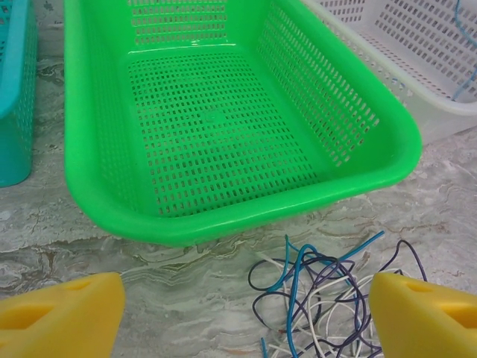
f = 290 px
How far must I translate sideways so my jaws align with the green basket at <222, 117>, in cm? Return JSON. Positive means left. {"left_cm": 2.8}
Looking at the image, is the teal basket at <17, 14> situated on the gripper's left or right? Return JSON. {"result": "left"}
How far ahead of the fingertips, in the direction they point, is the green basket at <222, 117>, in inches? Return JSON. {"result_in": 11.1}
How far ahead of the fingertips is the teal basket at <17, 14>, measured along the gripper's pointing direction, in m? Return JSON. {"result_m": 0.227}
